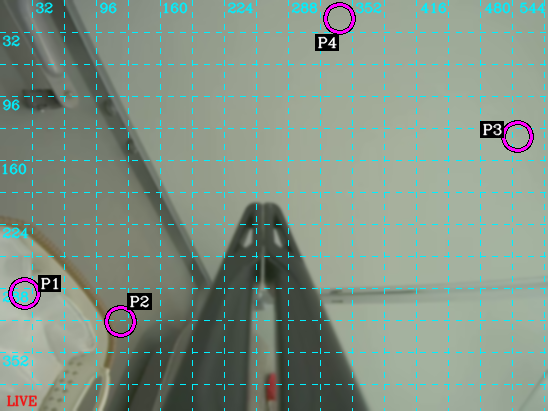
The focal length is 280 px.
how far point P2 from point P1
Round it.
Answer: 29 cm
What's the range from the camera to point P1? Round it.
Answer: 35 cm
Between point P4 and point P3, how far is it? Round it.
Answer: 40 cm
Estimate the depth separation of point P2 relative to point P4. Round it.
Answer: 14 cm
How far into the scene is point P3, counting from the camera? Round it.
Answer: 53 cm
